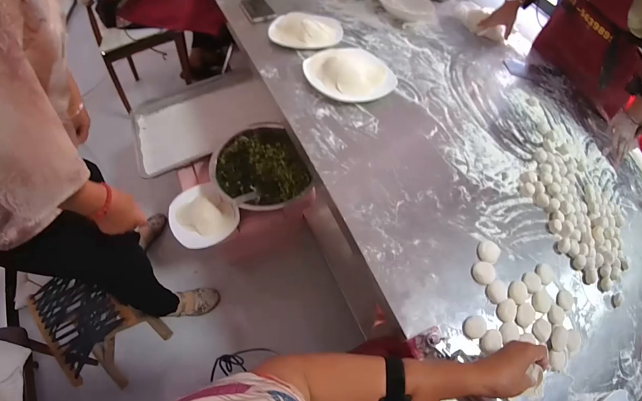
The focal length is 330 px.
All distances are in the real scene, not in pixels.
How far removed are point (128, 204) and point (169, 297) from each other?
1.723 feet

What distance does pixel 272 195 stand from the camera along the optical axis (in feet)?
2.67

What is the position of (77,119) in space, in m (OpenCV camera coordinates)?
(-0.528, -0.189, 0.550)

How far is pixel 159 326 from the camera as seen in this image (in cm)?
87.5

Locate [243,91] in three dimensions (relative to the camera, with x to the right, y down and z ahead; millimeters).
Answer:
(-257, -368, 1031)

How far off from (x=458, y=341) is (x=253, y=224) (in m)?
0.58

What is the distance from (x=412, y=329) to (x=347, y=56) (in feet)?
1.77

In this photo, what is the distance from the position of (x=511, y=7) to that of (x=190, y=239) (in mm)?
1099

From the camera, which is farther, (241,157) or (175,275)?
(175,275)

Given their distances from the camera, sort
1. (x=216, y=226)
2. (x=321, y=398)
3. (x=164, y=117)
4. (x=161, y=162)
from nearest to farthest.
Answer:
(x=321, y=398), (x=216, y=226), (x=161, y=162), (x=164, y=117)

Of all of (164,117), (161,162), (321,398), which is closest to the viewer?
(321,398)

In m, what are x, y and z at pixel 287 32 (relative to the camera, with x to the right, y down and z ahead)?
(-0.074, -0.394, 0.688)

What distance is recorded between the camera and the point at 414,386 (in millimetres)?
294

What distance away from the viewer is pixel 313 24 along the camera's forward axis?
2.291ft

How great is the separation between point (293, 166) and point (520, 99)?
0.62 metres

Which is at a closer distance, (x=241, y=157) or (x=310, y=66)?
(x=310, y=66)

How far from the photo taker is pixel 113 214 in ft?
1.35

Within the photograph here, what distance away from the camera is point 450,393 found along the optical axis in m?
0.29

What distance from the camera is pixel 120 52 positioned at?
976 mm

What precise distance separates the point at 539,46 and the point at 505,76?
0.30 metres

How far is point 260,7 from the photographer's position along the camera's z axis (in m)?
0.78

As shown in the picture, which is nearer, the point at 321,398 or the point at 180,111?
the point at 321,398

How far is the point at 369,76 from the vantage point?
0.63m
